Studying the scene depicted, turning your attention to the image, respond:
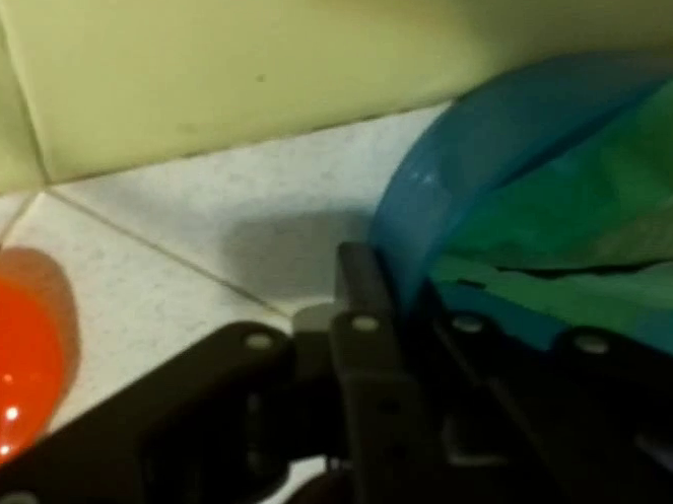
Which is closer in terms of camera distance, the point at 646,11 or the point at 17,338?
the point at 17,338

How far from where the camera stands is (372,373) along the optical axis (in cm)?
10.9

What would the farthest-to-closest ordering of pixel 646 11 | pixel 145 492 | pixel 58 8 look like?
pixel 646 11 → pixel 58 8 → pixel 145 492

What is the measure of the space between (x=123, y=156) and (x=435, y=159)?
67mm

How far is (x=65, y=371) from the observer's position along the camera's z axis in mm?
169

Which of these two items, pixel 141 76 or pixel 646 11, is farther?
pixel 646 11

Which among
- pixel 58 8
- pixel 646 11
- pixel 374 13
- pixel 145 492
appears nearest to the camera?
pixel 145 492

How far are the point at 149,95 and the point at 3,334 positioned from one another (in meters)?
0.061

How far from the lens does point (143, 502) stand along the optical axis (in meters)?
0.088

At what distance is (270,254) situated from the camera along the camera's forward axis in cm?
18.0

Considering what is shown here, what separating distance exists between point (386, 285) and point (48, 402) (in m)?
0.082

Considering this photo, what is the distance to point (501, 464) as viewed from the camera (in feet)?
0.336

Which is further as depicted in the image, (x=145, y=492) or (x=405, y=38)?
(x=405, y=38)

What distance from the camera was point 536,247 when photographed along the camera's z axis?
167 mm

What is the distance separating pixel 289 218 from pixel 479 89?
0.052 m

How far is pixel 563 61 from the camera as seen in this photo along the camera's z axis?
170mm

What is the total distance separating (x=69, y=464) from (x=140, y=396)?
1.7 cm

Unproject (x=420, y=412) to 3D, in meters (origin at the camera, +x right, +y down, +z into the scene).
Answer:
(0.011, 0.021, 0.100)

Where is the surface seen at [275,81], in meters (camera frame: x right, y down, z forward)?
(-0.013, -0.035, 0.153)

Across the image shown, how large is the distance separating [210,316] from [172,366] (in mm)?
72

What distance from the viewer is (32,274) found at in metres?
0.160

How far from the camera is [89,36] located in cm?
13.5

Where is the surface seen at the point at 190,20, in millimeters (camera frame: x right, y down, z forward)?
(-28, -45, 140)
